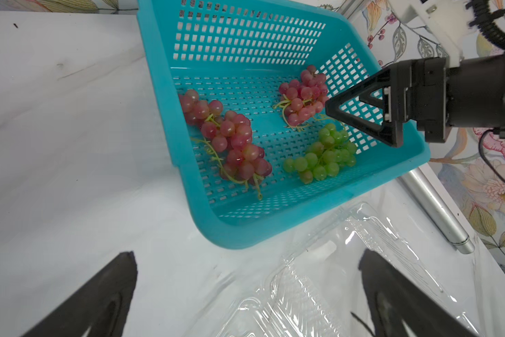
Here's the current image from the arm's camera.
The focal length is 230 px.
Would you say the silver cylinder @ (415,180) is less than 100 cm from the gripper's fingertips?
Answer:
Yes
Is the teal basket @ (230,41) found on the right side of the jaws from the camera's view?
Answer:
No
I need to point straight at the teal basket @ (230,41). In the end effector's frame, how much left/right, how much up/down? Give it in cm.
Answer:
Go 3 cm to the left and 5 cm up.
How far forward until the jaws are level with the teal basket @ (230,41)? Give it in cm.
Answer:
29 cm from the fingertips.
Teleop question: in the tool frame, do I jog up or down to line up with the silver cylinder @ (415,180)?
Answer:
The gripper should go down.
